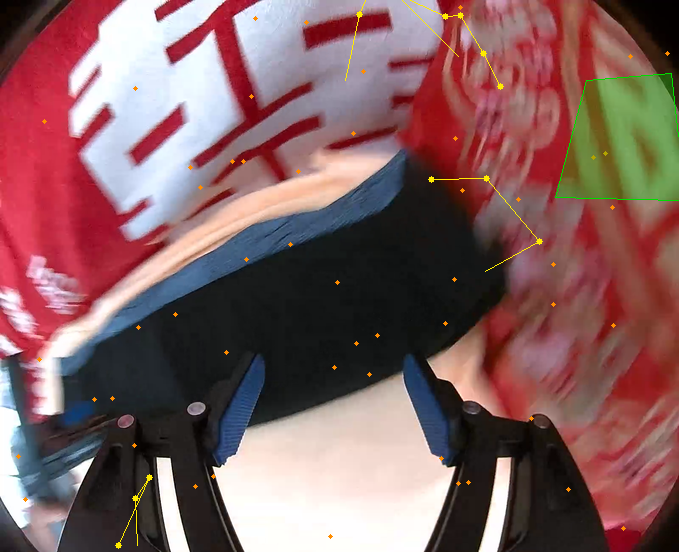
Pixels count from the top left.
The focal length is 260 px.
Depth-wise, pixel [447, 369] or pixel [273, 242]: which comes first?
pixel [447, 369]
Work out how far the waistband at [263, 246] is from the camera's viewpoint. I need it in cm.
24.8
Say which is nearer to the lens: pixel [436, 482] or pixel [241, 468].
pixel [436, 482]
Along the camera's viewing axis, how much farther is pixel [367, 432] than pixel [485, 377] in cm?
2.9
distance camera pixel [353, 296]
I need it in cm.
22.5
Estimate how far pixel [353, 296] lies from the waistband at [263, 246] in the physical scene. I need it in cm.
10.1
